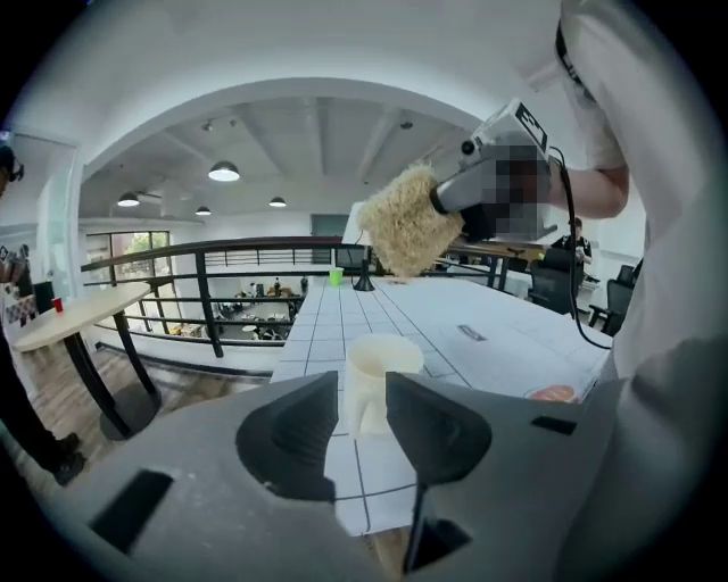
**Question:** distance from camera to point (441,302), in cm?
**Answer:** 62.5 cm.

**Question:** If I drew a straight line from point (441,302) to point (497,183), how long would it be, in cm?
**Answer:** 56.7 cm.

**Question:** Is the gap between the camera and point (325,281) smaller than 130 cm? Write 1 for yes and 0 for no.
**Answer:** 1

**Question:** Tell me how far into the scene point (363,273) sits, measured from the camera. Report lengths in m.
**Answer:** 0.747 m.

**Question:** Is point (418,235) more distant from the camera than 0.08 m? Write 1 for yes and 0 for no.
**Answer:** 1

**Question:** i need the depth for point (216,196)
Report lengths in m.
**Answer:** 4.689 m.

